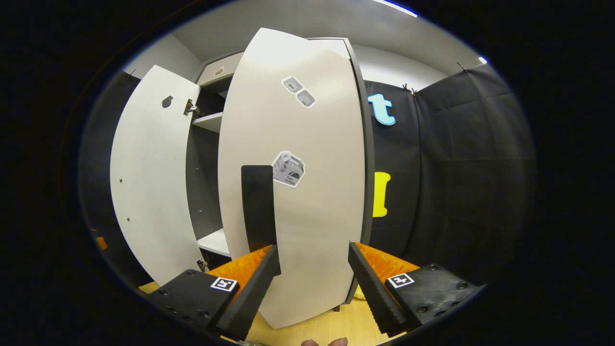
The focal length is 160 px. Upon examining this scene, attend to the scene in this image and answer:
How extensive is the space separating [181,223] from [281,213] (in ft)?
1.024

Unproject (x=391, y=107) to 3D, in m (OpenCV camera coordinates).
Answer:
(0.582, -0.547, 0.855)

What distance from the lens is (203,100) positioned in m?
0.361

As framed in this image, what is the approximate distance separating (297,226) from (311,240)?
0.147 feet

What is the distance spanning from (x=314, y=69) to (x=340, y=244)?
1.437ft

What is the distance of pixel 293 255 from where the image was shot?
0.938 ft

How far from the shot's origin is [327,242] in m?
0.285

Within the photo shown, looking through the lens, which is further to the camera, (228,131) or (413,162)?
(413,162)

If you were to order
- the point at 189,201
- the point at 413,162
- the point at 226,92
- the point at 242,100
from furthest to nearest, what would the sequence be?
the point at 413,162
the point at 226,92
the point at 189,201
the point at 242,100

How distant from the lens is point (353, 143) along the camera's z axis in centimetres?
27.7

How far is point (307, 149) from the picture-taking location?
27.6cm

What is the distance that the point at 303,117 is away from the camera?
27.3 centimetres

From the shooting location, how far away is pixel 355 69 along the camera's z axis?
274mm

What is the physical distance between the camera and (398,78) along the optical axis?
868 mm

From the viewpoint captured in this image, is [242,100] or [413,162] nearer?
[242,100]

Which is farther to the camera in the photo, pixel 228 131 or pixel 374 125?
pixel 374 125

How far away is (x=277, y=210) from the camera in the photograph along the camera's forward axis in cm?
28.0

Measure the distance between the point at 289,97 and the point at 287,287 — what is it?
0.501 meters

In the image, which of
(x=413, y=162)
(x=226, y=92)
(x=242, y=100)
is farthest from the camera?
(x=413, y=162)

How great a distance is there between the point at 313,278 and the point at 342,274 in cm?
6.9

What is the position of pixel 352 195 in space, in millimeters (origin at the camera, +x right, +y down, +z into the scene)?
(84, 40, 281)

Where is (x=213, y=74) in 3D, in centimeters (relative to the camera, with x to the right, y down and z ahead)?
(-30.5, -37.0, 31.2)

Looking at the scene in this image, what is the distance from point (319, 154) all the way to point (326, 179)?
53 mm
